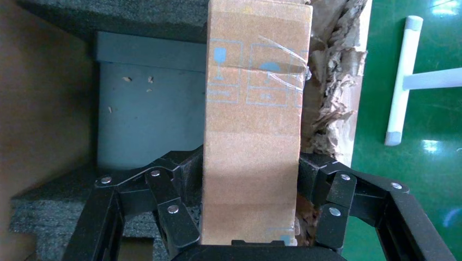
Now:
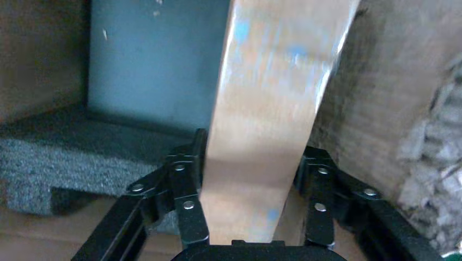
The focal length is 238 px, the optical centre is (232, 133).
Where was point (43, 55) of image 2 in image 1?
[63, 130]
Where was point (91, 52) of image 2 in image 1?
[99, 123]
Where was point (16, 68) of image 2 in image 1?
[44, 144]
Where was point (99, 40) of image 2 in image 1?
[105, 114]
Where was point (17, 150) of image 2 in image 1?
[47, 208]
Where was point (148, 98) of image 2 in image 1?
[146, 154]
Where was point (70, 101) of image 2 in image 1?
[82, 163]
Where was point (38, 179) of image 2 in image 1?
[63, 230]
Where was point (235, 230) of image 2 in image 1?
hidden
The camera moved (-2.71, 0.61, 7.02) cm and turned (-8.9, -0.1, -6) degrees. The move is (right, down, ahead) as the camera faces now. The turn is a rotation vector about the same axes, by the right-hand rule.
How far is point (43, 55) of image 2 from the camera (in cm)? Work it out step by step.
Same point in image 1: (63, 130)
Lens distortion: small
Corrected for the turn = (63, 130) rotated by (8.9, 0.1, 6) degrees = (63, 75)
Shift in x = 63 - 43 = 20 px
Pixels from centre = 63 - 232 = -169 px
Depth = (focal length * move right - pixels from centre * move ahead) / shift = (238 * (-2.71) - (-169) * 7.02) / 20 = (-644.98 - (-1186.38)) / 20 = 541.4 / 20 = 27.1 cm
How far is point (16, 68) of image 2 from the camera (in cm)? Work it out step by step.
Same point in image 1: (44, 144)
Lens distortion: small
Corrected for the turn = (44, 144) rotated by (8.9, 0.1, 6) degrees = (44, 87)
Shift in x = 44 - 16 = 28 px
Pixels from centre = 44 - 232 = -188 px
Depth = (focal length * move right - pixels from centre * move ahead) / shift = (238 * (-2.71) - (-188) * 7.02) / 28 = (-644.98 - (-1319.76)) / 28 = 674.78 / 28 = 24.1 cm
